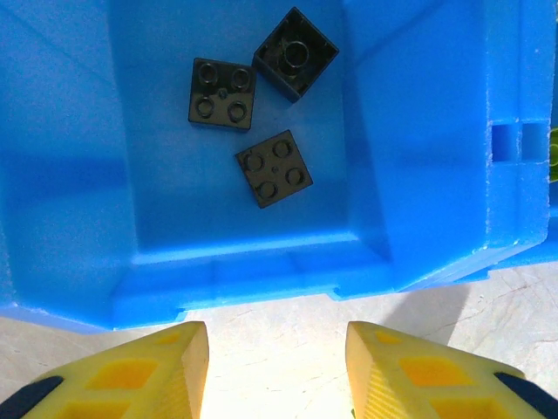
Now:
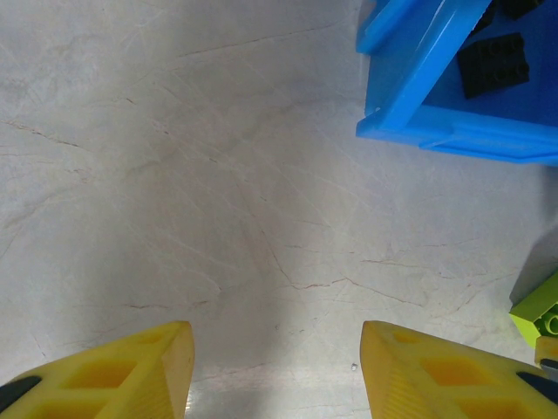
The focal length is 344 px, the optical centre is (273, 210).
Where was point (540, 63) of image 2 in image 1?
[342, 138]
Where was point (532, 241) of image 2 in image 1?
hidden
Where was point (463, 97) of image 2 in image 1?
[253, 200]
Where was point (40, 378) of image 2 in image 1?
on the gripper
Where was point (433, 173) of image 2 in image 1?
hidden
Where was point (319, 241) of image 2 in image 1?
hidden
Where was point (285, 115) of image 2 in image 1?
hidden
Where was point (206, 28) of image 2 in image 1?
out of view
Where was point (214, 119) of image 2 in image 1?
out of view
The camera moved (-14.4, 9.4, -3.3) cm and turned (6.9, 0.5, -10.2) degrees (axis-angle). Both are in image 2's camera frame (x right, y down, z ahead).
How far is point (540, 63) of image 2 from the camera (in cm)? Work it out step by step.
Same point in image 1: (342, 138)
Lens distortion: small
With the camera's turn undone = (342, 138) rotated by (-6.9, -0.5, 10.2) degrees = (346, 193)
Disparity in x = 346 - 540 = -194 px
Pixels from centre = 346 - 273 = 73 px
Depth = (focal length · move right - pixels from centre · move ahead) / disparity = (344 · (-14.4) - 73 · (-3.3)) / (-194) = (-4953.6 - (-240.9)) / (-194) = -4712.7 / (-194) = 24.3 cm
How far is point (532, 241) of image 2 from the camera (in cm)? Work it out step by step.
Same point in image 1: hidden, so can't triangulate
Depth by eye ≈ 24.8 cm
